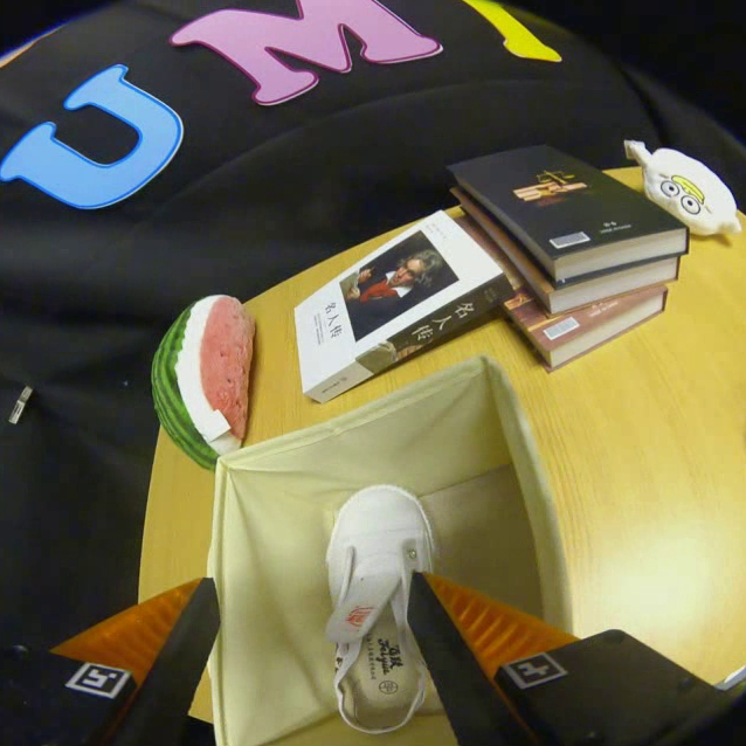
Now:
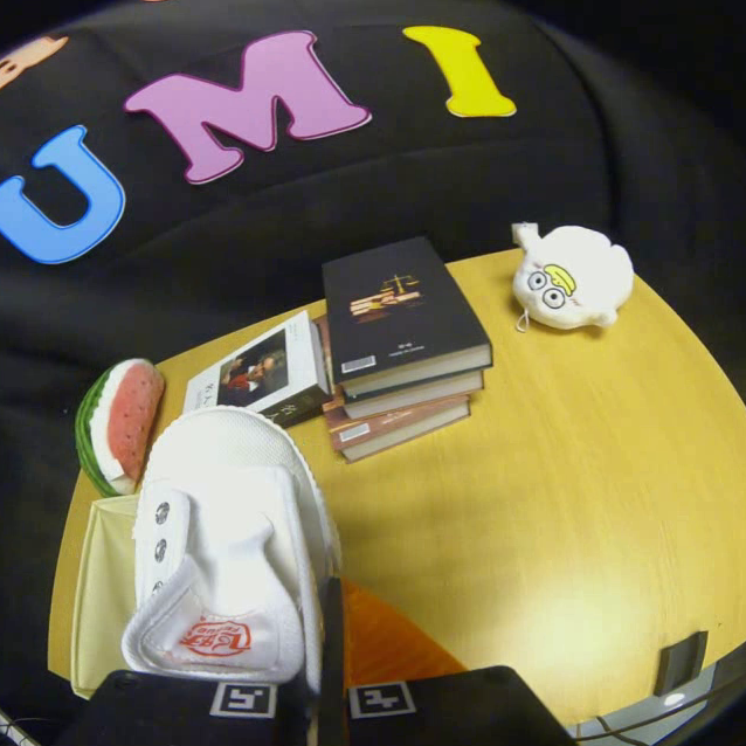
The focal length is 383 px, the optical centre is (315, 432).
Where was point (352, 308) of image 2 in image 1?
[519, 195]
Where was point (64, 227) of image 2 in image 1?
[110, 165]
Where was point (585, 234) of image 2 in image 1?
[682, 156]
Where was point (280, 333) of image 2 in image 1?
[415, 236]
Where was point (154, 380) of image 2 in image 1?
[246, 316]
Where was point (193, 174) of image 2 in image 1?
[262, 96]
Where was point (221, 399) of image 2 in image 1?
[355, 315]
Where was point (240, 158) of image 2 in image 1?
[314, 79]
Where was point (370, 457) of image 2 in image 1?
[574, 362]
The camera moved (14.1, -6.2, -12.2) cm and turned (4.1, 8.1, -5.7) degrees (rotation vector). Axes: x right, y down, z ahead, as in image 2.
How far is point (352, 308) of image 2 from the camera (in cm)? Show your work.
Same point in image 1: (519, 195)
Lens distortion: too large to triangulate
Depth: about 44.0 cm
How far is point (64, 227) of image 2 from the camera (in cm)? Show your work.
Same point in image 1: (110, 165)
Lens distortion: too large to triangulate
Depth: about 53.2 cm
